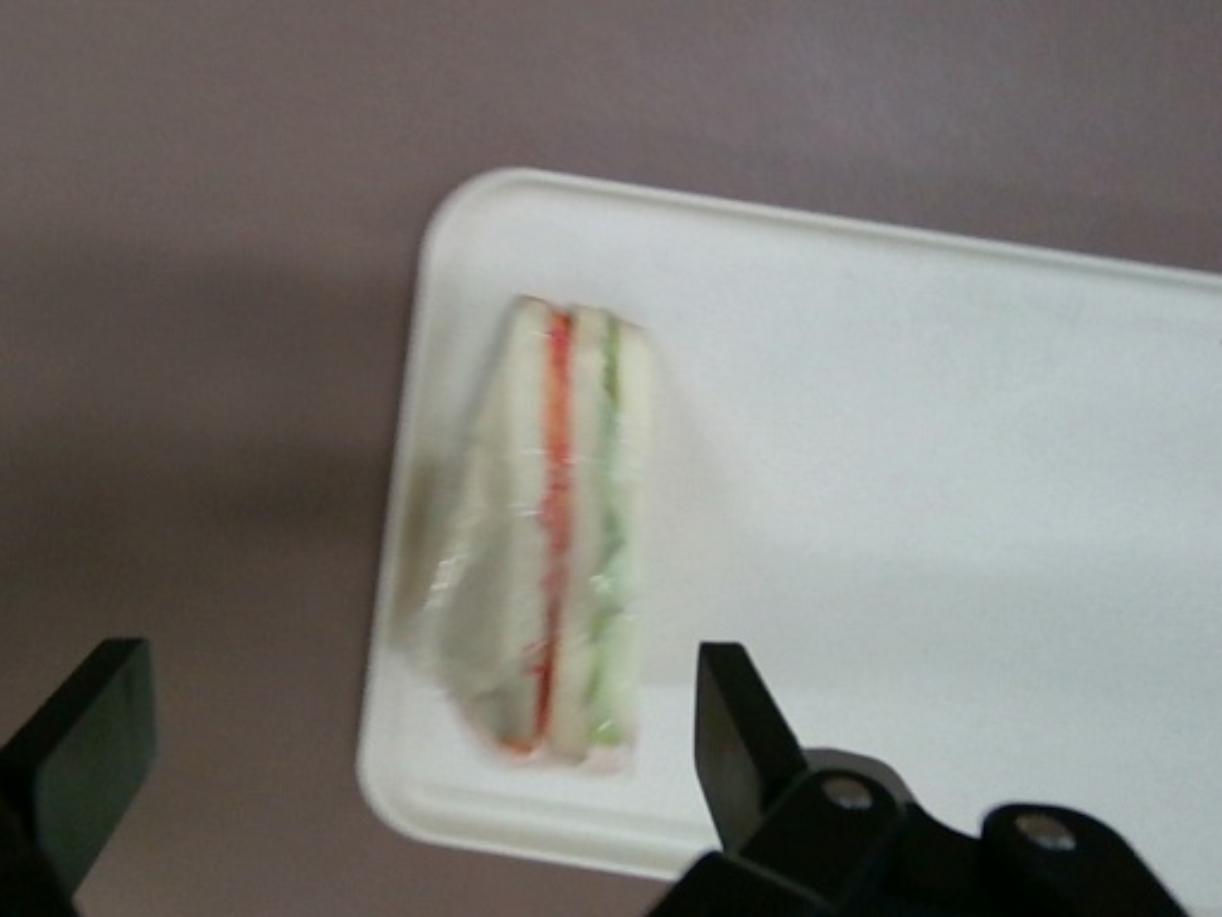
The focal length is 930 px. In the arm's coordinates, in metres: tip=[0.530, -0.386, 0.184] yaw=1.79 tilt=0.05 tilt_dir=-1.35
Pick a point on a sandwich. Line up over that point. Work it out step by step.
Sandwich: at (557, 533)
Going straight down, the gripper lands at: (488, 428)
Offset right in the image ≈ 0.023 m
Offset up in the image ≈ -0.024 m
Image right, in the arm's axes = (cos(yaw), sin(yaw)) = (cos(1.79), sin(1.79)) = (-0.217, 0.976)
Image up, in the arm's axes = (-sin(yaw), cos(yaw)) = (-0.976, -0.217)
Move = offset right × image right + offset up × image up = 0.023 × (-0.217, 0.976) + (-0.024) × (-0.976, -0.217) = (0.018, 0.028) m
Goal = tip + move = (0.530, -0.386) + (0.018, 0.028) = (0.548, -0.358) m
Length of the move = √(0.018² + 0.028²) = 0.033 m
Lined up to begin with (within 0.02 m)? 0.033 ≥ 0.02, so no
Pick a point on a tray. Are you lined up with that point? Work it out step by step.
Tray: at (922, 485)
Going straight down, the gripper lands at: (488, 428)
Offset right in the image ≈ 0.158 m
Offset up in the image ≈ -0.026 m
Image right, in the arm's axes = (cos(yaw), sin(yaw)) = (cos(1.79), sin(1.79)) = (-0.217, 0.976)
Image up, in the arm's axes = (-sin(yaw), cos(yaw)) = (-0.976, -0.217)
Move = offset right × image right + offset up × image up = 0.158 × (-0.217, 0.976) + (-0.026) × (-0.976, -0.217) = (-0.009, 0.160) m
Goal = tip + move = (0.530, -0.386) + (-0.009, 0.160) = (0.521, -0.226) m
Length of the move = √((-0.009)² + 0.160²) = 0.160 m
Lined up (within 0.02 m)? 0.160 ≥ 0.02, so no
